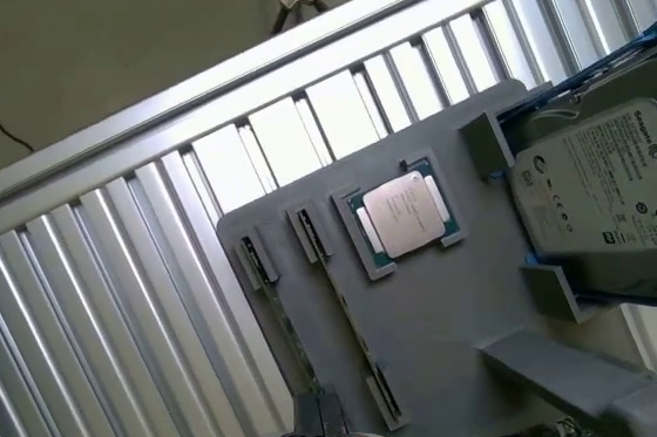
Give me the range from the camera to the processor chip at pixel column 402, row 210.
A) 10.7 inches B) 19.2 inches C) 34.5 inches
A
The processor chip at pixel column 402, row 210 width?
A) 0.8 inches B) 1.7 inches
B
